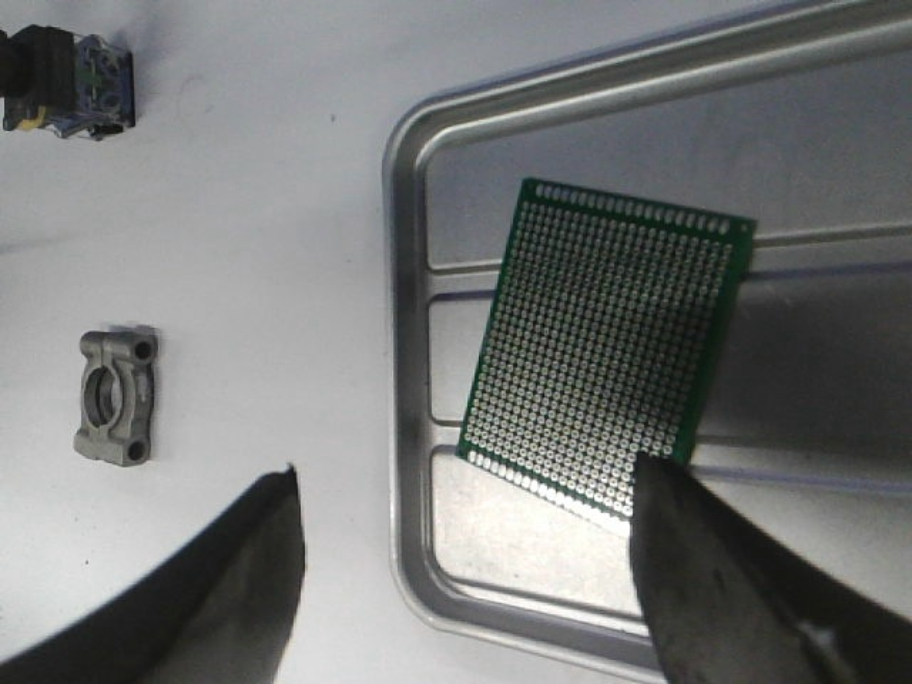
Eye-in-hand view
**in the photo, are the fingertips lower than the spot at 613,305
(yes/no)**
Yes.

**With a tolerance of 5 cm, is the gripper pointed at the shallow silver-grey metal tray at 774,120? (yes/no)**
no

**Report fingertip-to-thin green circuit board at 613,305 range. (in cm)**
Approximately 7.7 cm.

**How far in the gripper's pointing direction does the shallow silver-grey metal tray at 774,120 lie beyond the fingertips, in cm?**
Estimated 6.3 cm.

